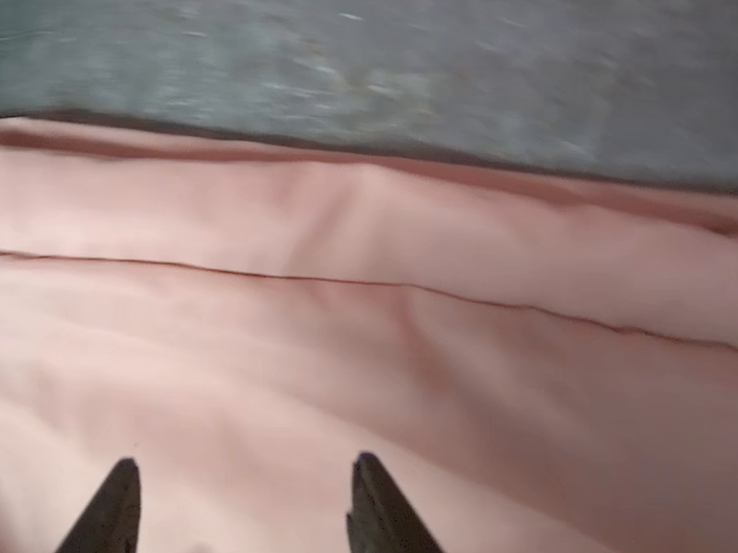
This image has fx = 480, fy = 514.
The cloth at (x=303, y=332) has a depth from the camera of seven inches.
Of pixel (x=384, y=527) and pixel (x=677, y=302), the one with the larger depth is pixel (x=677, y=302).
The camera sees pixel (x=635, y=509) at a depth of seven inches.
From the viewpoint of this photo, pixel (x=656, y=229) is eight inches away.
